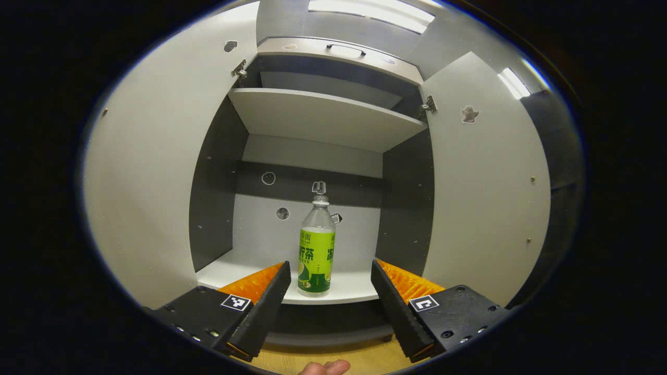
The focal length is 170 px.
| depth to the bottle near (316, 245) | 0.244 meters. |
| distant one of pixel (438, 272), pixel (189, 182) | Pixel (438, 272). |
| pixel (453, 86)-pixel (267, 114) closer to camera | Pixel (453, 86). |
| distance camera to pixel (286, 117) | 0.376 meters. |
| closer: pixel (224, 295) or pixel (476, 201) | Pixel (224, 295). |
